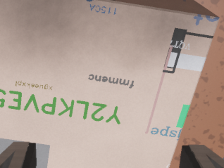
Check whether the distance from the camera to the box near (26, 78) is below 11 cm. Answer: no
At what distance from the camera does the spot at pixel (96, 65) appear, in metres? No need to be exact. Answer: 0.15 m
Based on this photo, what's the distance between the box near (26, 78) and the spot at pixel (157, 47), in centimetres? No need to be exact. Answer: 6 cm
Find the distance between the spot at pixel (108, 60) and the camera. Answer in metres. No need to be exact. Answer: 0.15 m
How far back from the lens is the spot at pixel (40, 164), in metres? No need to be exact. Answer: 0.17 m
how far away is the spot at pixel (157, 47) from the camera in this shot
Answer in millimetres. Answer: 147 mm
